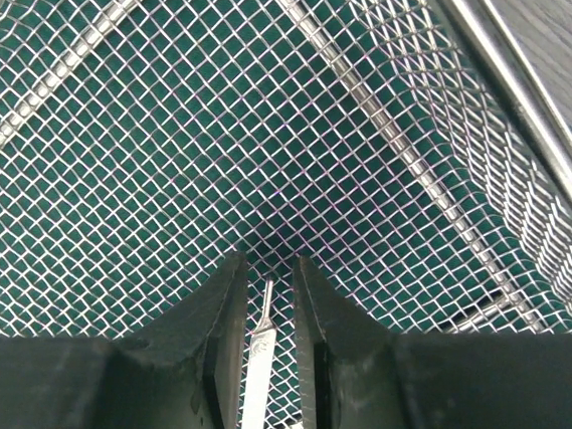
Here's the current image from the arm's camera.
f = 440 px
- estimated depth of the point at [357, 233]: 0.149 metres
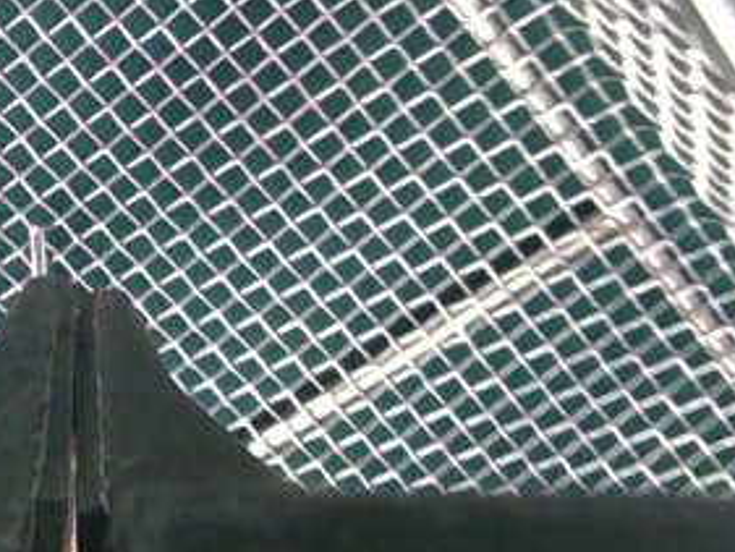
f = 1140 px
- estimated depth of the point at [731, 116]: 0.154 metres
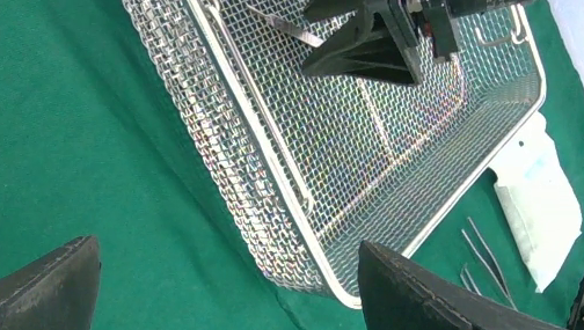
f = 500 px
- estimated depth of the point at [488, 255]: 0.515 metres
